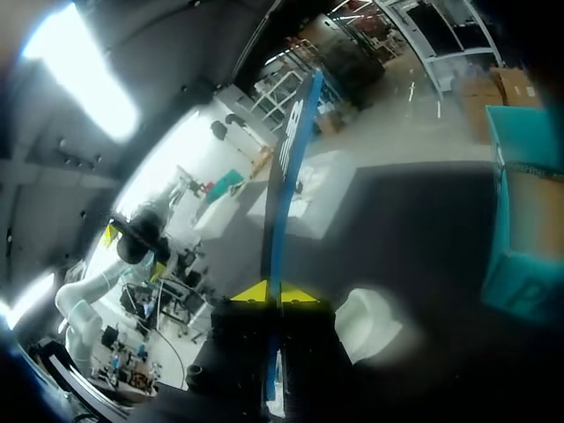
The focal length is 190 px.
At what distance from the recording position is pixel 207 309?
1735mm

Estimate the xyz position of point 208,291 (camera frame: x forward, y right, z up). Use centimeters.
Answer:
(209.4, -85.4, -99.2)

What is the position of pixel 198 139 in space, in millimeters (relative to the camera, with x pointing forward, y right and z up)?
(4175, -1961, 1848)

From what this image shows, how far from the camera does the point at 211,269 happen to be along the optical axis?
0.963 m

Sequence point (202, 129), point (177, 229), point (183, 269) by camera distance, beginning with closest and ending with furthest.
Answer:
point (183, 269), point (177, 229), point (202, 129)

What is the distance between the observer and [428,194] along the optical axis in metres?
0.312

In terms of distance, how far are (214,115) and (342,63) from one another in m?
3.621

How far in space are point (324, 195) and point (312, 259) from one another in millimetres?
178

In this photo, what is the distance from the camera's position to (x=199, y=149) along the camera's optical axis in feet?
13.824

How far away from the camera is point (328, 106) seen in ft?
9.412

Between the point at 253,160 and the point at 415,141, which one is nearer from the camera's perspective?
the point at 415,141

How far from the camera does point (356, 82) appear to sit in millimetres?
3519

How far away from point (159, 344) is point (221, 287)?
13.437 feet

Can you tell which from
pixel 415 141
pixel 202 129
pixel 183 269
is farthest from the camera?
pixel 202 129

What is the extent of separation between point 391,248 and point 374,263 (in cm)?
4.8

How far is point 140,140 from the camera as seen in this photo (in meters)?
3.482

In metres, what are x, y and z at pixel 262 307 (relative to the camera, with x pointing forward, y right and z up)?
(0.084, -0.007, -0.047)

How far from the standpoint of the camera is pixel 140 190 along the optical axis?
141.95 inches

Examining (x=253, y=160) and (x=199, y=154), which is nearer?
(x=199, y=154)

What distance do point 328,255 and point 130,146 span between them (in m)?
5.053

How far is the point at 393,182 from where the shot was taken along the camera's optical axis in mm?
421

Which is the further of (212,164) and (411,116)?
(212,164)

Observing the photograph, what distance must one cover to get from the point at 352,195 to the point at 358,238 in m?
0.162
